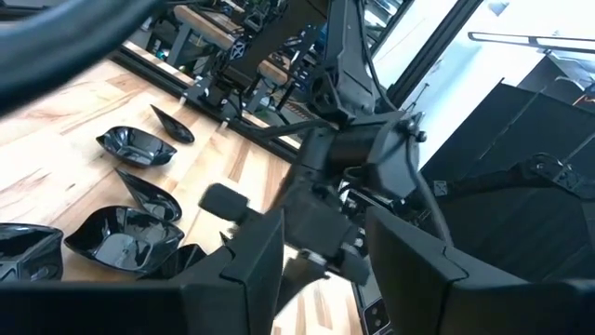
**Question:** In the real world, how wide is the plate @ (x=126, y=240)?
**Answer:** approx. 85 millimetres

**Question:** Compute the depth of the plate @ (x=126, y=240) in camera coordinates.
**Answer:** approx. 301 millimetres

